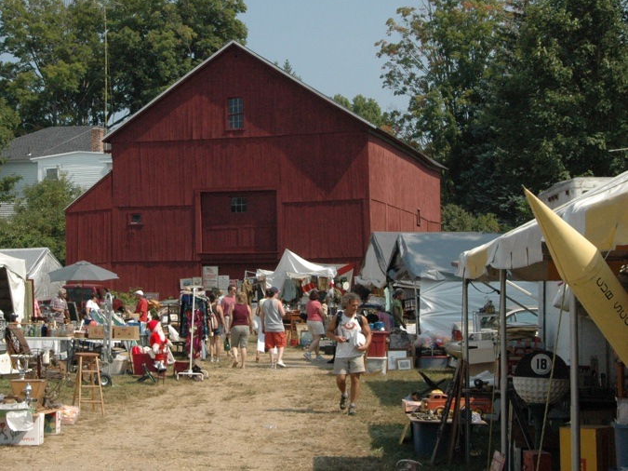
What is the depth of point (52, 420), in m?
12.633
